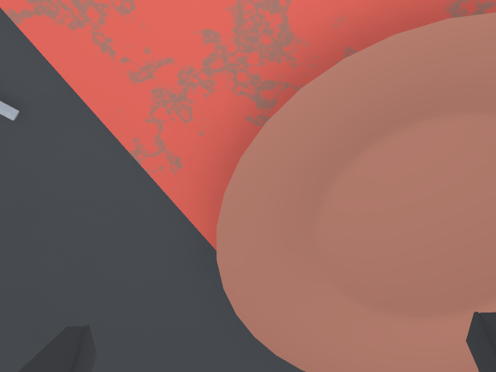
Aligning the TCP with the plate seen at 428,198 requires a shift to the right.
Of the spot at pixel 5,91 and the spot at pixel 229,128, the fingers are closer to the spot at pixel 229,128.
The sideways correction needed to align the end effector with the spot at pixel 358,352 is 1.9 in to the right.
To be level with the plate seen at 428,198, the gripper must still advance 4.0 in.
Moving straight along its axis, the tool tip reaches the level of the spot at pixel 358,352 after 3.8 in.
